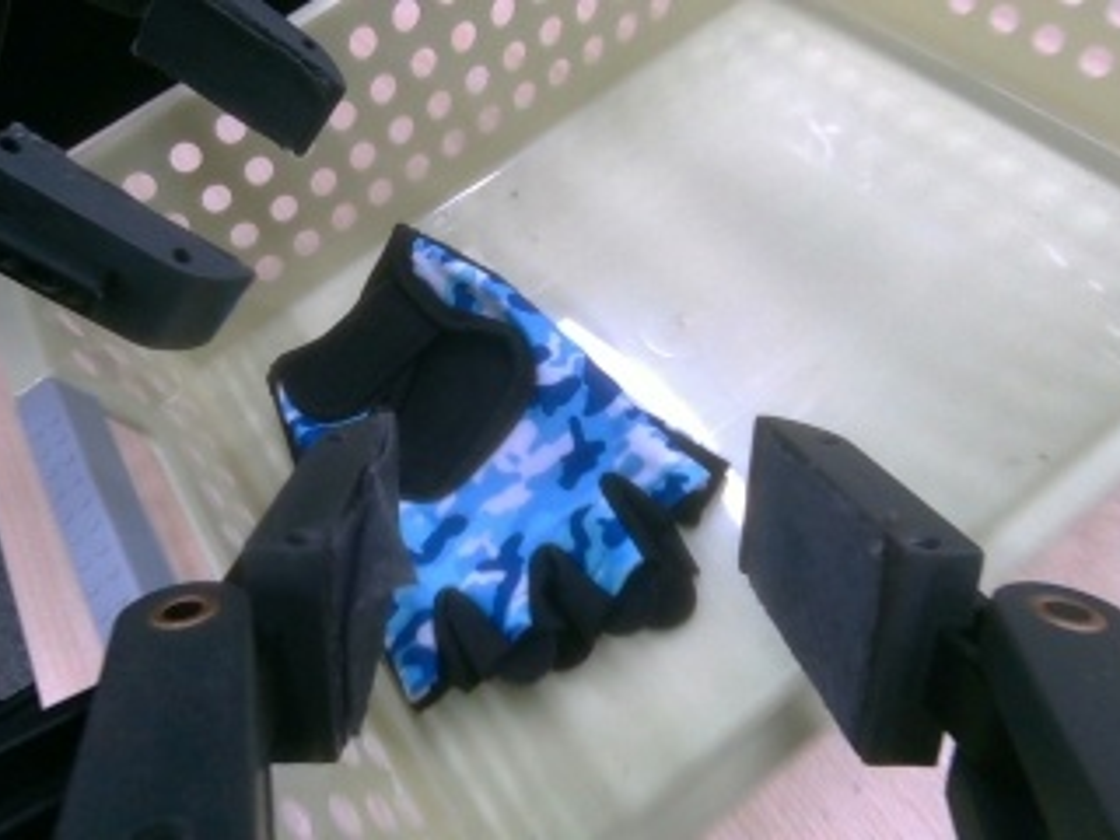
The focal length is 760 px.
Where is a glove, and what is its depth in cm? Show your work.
Location: (551, 481)
Endpoints: (291, 355), (630, 632)
Size in the image = √((630 - 291)² + (632 - 355)²) = 438 px
Actual size ≈ 11.8 cm
Distance from the camera = focal length × actual size / size in the image = 760 × 11.8 / 438 = 20.5 cm
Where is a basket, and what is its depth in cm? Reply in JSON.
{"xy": [862, 215], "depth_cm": 23.1}
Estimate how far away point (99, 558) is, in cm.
13.9
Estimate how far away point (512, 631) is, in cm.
17.6
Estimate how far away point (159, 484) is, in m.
0.175
